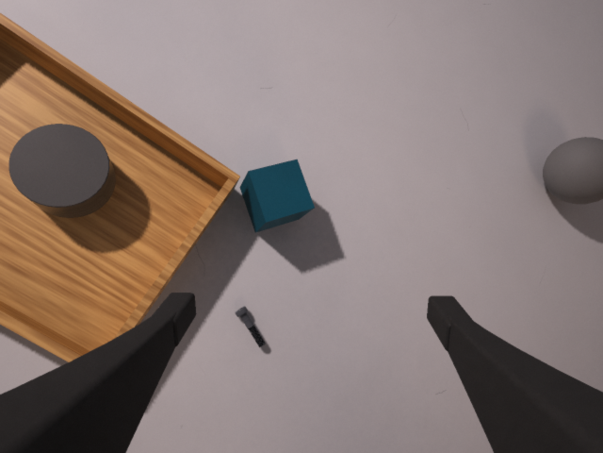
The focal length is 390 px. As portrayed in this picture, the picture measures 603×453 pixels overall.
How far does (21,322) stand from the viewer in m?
0.19

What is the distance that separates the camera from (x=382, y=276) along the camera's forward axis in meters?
0.29

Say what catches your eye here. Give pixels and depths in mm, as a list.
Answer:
- ball (576, 171): 312 mm
- cylinder (62, 170): 209 mm
- tray (109, 246): 232 mm
- block (276, 194): 238 mm
- bolt (250, 326): 244 mm

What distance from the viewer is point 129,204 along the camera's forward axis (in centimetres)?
24.0

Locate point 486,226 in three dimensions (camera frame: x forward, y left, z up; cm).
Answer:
(32.5, -15.5, 0.0)

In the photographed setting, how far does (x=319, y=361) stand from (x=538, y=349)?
0.620 feet

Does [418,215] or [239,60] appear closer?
[239,60]

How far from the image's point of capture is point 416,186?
0.31 m

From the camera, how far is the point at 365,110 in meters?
0.31

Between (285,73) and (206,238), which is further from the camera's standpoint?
(285,73)

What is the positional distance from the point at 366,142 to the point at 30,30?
0.24 metres

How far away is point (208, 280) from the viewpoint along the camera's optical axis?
24.8 cm

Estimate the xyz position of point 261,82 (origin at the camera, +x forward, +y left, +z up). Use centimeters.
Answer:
(28.9, 3.0, 10.7)

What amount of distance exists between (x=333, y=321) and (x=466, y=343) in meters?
0.17

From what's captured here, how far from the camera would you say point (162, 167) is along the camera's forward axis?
251mm

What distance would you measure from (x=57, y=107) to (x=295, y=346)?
0.21m

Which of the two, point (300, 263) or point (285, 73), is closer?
point (300, 263)

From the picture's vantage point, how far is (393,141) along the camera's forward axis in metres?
0.31
